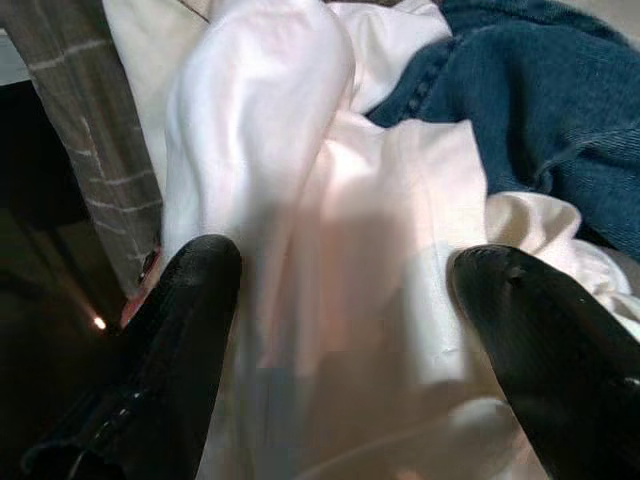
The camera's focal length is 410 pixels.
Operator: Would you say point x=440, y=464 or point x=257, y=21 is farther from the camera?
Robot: point x=257, y=21
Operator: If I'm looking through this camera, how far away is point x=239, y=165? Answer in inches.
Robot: 4.6
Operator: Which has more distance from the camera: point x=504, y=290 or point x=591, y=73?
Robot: point x=591, y=73
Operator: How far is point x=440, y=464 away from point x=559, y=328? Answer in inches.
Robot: 1.6
